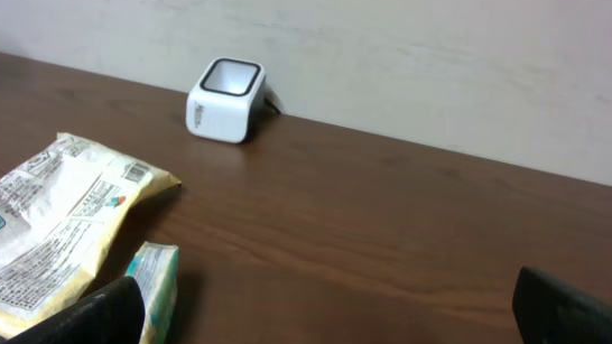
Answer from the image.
Compare the depth of the surface at 465,253 and the surface at 537,102; which is closer to the camera?
surface at 465,253
What distance separates the surface at 553,243 from the camera? Answer in cm. Roughly is fine.
41
How far does the camera sit from the surface at 601,170? Answer in cm. Roughly is fine.
55
How far into the scene is the surface at 538,136, counting from the camera? Answer in cm. Roughly is fine.
55
How much distance separates the camera from the surface at 175,127? Answer in cm. Roughly is fine.
55
From this vantage point, how far off is the surface at 531,65? Answer in cm. Roughly is fine.
51
How far is the surface at 175,127 to the surface at 538,136? Answer in cm. Roughly is fine.
56
